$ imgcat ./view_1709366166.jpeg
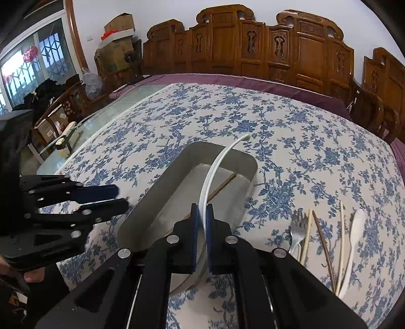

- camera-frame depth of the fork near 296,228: 19 cm
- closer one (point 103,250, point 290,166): point 103,250
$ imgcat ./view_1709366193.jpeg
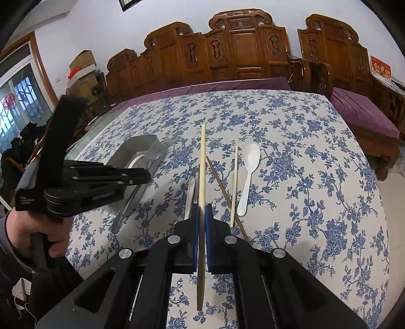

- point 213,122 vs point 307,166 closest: point 307,166
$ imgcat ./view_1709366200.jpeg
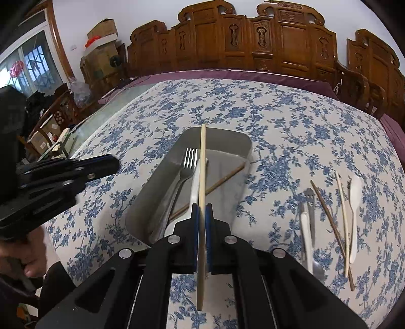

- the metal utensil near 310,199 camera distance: 20 cm
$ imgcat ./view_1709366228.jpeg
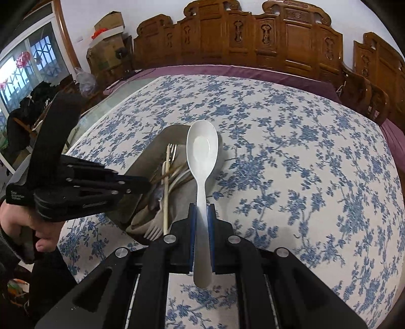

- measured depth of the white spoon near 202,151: 16 cm
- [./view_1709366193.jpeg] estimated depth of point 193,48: 105 cm
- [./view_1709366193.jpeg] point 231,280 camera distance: 17 cm
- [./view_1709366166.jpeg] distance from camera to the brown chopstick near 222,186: 26 cm
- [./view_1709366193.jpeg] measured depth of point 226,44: 95 cm
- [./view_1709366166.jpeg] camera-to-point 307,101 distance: 69 cm
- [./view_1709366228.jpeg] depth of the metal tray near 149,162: 28 cm
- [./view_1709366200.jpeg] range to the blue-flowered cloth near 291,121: 33 cm
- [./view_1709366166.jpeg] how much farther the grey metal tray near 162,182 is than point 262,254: 16 cm
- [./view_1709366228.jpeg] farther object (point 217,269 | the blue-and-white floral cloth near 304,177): the blue-and-white floral cloth near 304,177
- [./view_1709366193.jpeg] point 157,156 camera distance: 36 cm
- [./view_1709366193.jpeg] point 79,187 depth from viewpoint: 11 cm
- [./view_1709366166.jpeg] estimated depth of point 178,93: 59 cm
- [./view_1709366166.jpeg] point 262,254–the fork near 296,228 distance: 17 cm
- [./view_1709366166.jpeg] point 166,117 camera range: 45 cm
